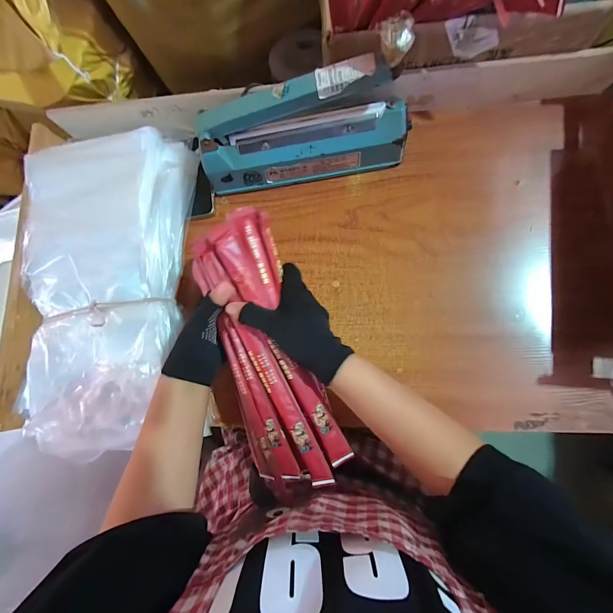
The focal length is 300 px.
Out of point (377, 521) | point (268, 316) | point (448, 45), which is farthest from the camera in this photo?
point (448, 45)

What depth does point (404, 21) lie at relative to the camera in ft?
1.03

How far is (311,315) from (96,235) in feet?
1.11

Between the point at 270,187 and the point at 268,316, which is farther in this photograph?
the point at 270,187

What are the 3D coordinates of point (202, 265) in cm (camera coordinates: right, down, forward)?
(-11.9, -4.8, 34.6)

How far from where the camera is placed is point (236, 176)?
46.7 centimetres

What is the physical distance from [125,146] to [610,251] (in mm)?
724

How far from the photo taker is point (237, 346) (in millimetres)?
356

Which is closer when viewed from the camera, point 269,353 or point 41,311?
point 269,353

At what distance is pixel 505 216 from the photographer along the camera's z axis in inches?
18.01

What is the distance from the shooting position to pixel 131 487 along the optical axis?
30.5 centimetres

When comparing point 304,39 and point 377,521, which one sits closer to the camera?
point 377,521

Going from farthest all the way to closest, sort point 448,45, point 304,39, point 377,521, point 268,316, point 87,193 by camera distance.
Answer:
point 304,39 > point 87,193 > point 448,45 > point 268,316 > point 377,521

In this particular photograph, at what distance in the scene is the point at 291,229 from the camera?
0.49 metres

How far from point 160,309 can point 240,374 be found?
179 millimetres

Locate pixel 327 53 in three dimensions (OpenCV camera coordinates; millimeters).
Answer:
(28, -344, 410)

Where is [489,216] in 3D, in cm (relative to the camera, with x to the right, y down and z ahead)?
(27.9, -13.8, 46.2)

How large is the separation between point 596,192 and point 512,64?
21.8cm

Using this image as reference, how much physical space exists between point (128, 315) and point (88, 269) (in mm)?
91

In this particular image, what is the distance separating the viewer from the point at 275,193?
506 mm

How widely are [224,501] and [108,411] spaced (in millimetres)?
215

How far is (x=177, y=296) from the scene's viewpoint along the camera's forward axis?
19.27 inches

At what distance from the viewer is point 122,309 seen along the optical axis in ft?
1.45
